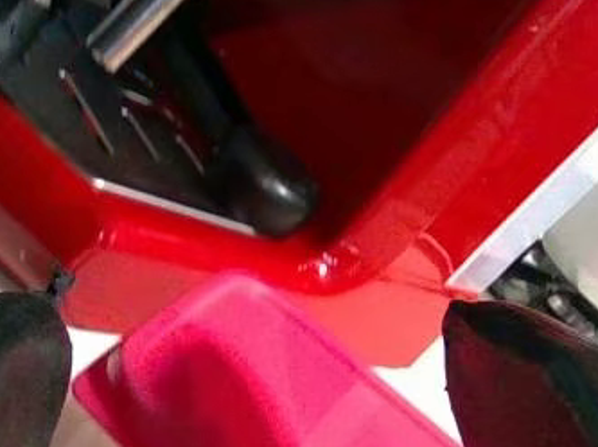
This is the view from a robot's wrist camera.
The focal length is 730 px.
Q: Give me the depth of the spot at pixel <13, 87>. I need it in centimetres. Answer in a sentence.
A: In this image, the depth of the spot at pixel <13, 87> is roughly 22.5 centimetres.
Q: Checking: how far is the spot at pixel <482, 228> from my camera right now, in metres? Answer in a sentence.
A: The spot at pixel <482, 228> has a depth from the camera of 0.308 metres.
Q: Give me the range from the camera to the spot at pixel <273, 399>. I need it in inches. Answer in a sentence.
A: The spot at pixel <273, 399> sits 5.6 inches from the camera.
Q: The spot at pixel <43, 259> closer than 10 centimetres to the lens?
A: No.
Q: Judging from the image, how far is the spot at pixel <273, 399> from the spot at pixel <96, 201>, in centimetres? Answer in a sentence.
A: The estimated distance from the spot at pixel <96, 201> to the spot at pixel <273, 399> is 9.9 centimetres.
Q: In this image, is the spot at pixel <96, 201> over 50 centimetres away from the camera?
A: No.
